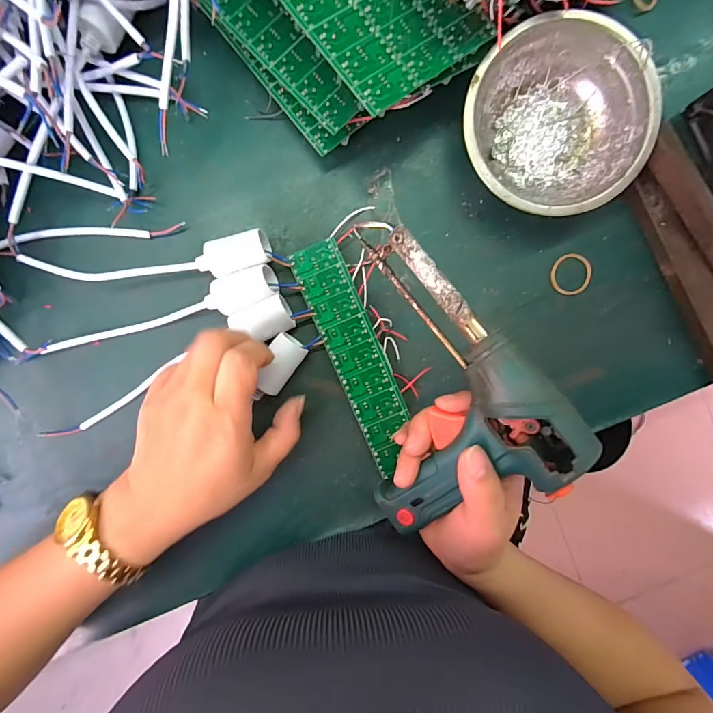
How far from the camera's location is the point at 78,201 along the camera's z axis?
1.030ft

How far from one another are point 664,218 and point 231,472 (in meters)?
0.359

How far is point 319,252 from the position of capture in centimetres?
30.2

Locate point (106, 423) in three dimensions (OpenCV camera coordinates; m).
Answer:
(-0.198, 0.053, 0.318)

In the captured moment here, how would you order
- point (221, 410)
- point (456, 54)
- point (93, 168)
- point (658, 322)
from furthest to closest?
point (658, 322) → point (93, 168) → point (456, 54) → point (221, 410)

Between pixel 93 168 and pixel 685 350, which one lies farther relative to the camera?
pixel 685 350

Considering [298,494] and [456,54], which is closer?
[456,54]

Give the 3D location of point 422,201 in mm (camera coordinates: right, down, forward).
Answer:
(52, -122, 316)

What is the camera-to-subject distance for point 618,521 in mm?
1332

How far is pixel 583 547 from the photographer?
1.356 m

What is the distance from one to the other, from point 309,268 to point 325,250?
0.018 m

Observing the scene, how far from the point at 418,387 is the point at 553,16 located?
27.1 cm

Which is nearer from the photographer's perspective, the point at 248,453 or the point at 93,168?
the point at 248,453

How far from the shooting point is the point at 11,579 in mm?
244

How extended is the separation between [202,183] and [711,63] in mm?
405

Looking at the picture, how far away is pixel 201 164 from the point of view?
1.022 feet

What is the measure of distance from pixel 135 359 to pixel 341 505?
0.202 metres

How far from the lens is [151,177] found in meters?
0.308

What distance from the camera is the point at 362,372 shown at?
12.16 inches

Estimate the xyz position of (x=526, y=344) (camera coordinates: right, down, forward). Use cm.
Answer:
(13.8, -1.0, 32.4)

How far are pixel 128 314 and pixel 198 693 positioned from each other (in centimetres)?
25.5

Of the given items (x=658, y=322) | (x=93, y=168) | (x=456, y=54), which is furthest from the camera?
(x=658, y=322)

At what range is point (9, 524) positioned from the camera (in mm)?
327
